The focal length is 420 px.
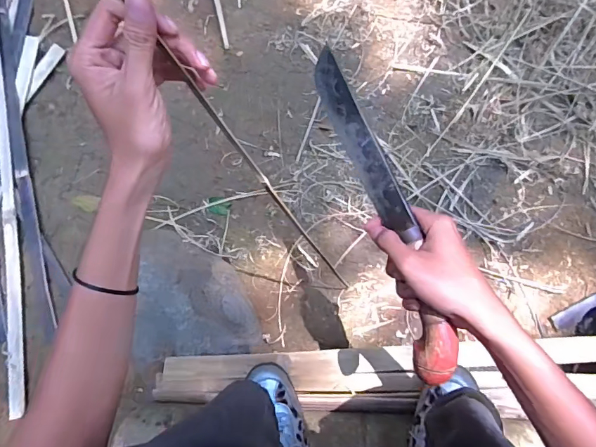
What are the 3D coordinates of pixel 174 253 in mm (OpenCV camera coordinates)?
(-228, 56, 791)

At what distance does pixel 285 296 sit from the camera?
913 millimetres

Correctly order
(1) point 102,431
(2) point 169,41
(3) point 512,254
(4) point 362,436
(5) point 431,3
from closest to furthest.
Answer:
1. (2) point 169,41
2. (1) point 102,431
3. (4) point 362,436
4. (3) point 512,254
5. (5) point 431,3

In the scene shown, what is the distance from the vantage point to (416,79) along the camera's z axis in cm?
94.7

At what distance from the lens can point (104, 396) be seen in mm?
340

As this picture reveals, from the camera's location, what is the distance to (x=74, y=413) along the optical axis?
324 millimetres

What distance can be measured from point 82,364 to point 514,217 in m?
0.84

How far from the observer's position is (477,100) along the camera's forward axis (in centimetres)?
90.7

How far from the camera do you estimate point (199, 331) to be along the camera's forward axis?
0.73 metres

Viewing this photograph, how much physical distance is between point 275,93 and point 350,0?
287 mm

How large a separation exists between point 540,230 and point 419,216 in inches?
24.22

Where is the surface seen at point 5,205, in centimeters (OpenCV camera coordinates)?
(-67.9, -4.2, 100.5)

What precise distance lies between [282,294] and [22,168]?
0.68 metres

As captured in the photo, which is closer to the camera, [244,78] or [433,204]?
[433,204]

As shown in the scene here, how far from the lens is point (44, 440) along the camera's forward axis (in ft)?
1.03

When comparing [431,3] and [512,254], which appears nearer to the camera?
[512,254]

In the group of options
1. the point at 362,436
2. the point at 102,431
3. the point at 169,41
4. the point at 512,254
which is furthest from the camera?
the point at 512,254

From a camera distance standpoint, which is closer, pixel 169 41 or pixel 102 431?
pixel 169 41

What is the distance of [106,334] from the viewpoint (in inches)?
13.27

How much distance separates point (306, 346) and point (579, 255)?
23.54 inches

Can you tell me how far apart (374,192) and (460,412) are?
0.23 metres

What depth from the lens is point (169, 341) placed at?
74.0cm

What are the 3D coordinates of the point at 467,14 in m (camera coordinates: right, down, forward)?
(0.384, -0.475, 0.946)
